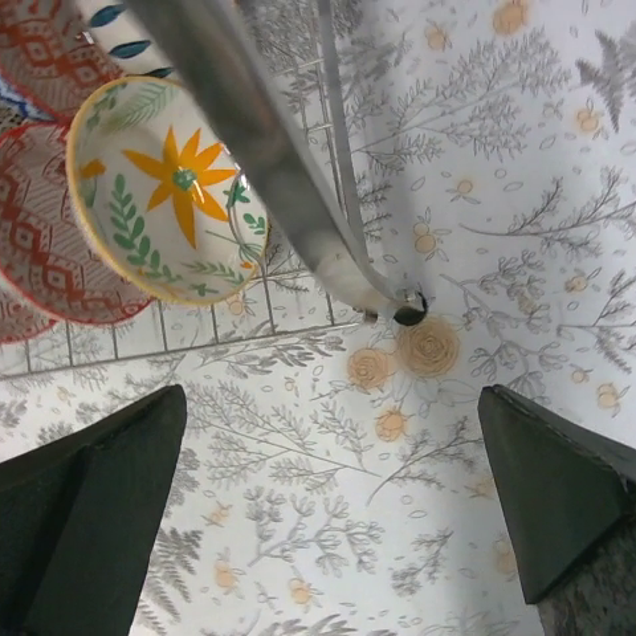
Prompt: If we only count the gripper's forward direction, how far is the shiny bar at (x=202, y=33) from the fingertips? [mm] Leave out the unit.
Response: 37

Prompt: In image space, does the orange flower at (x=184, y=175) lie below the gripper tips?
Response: No.

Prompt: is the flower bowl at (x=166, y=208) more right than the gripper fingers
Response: No.

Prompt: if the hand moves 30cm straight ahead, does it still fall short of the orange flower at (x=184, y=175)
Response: No.

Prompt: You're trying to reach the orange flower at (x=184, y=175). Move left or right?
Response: left

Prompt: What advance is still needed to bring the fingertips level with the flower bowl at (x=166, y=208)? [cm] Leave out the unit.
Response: 17.6

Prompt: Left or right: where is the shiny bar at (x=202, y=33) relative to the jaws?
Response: left

